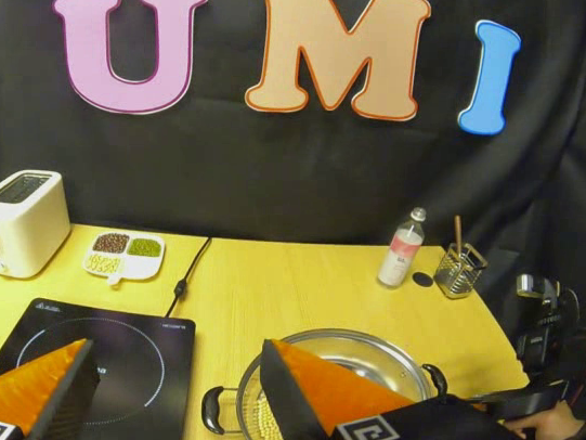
nearer item, the spot at <355, 382> vs the cooktop located at <126, 350>: the spot at <355, 382>
farthest of the pot located at <352, 346> and the spot at <184, 372>: the pot located at <352, 346>
the spot at <340, 344> depth value: 46.1 centimeters
measured distance the white toaster located at <20, 223> to the pot located at <352, 346>: 57.4 centimeters
d(the spot at <70, 280>, the cooktop located at <126, 350>): 25.3 centimeters
the white toaster located at <20, 223> z-depth: 44.6 centimeters
